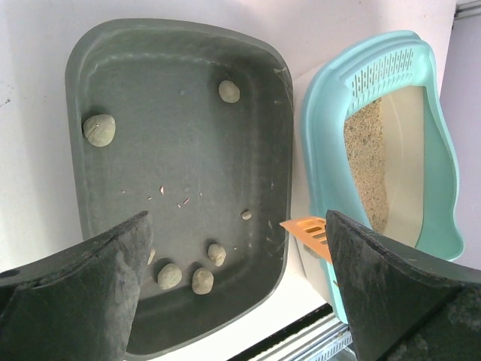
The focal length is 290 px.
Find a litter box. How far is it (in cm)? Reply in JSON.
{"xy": [192, 158], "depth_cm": 37.3}
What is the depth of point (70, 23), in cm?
27.2
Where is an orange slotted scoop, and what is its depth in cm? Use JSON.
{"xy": [308, 229], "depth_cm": 24.5}
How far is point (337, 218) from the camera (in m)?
0.13
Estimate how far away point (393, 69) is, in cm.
42.4
